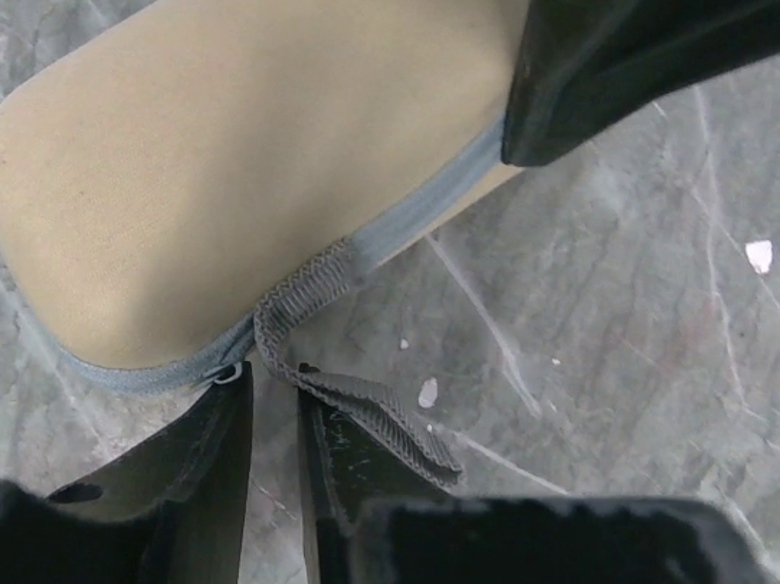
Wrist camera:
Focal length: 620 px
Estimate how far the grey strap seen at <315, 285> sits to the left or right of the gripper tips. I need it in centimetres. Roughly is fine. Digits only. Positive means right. +1
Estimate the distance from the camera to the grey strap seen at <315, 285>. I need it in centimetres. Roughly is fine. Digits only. 12
